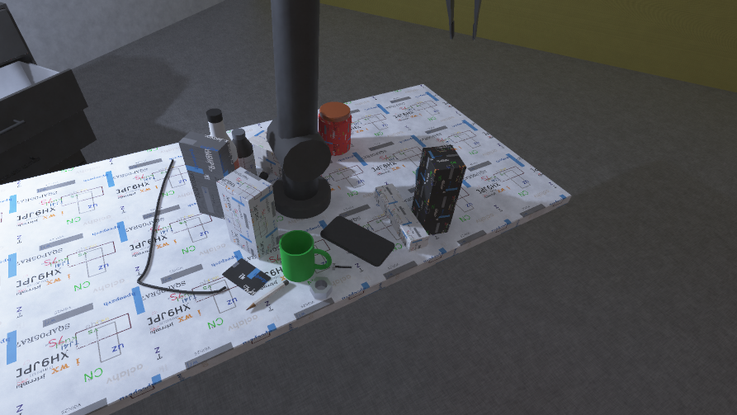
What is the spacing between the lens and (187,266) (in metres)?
0.852

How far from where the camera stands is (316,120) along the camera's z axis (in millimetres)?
851

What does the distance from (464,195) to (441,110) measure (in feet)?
1.374

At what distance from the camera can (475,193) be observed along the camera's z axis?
1.073 m

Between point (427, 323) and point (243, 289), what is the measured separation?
94.2cm

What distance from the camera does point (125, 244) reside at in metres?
0.882

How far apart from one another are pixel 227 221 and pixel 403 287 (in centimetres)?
98.8

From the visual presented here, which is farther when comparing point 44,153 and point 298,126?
point 44,153

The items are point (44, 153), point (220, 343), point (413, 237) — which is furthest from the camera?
point (44, 153)

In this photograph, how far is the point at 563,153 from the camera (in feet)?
8.082

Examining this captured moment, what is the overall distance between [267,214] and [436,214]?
1.175 feet

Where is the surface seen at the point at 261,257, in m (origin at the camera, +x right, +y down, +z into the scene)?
(-0.226, 0.106, 0.876)

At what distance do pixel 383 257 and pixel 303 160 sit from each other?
0.867ft

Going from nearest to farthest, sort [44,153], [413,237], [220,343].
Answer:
[220,343] < [413,237] < [44,153]

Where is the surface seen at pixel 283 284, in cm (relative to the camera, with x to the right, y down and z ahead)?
(-16.8, 15.2, 82.2)

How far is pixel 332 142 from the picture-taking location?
1.113 metres

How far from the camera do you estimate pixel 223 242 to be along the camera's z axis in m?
0.902

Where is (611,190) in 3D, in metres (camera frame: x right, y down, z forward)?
(1.302, -0.093, 2.238)

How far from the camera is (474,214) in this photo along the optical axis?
1.014 meters

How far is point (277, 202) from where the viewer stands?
955mm

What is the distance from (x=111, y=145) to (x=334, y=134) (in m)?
1.742

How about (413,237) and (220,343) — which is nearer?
(220,343)

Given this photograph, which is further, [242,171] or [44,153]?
[44,153]
